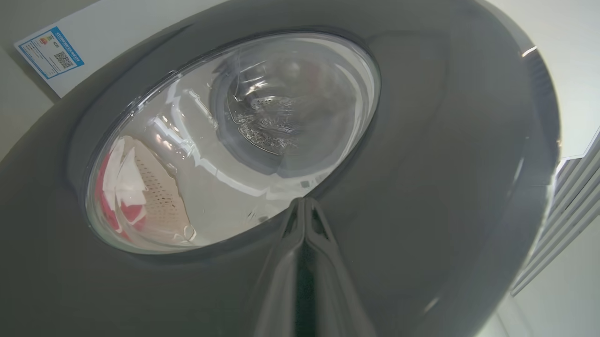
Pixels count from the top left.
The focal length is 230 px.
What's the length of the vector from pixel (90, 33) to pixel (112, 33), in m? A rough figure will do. 0.04m
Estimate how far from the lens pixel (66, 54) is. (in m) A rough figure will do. 0.35m
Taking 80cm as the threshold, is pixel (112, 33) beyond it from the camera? nope
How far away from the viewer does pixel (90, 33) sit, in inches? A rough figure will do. 13in
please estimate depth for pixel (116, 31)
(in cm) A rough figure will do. 34cm
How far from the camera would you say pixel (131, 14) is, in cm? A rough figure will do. 32cm
